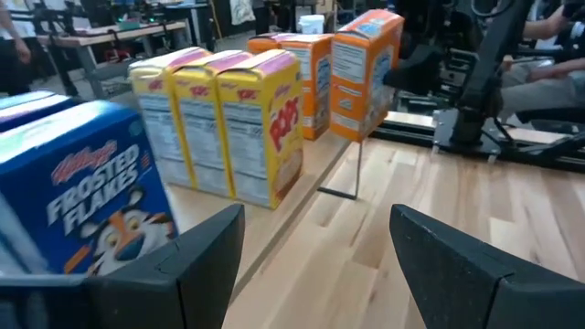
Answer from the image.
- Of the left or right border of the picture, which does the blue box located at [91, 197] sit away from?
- right
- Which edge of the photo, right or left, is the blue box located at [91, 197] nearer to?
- left
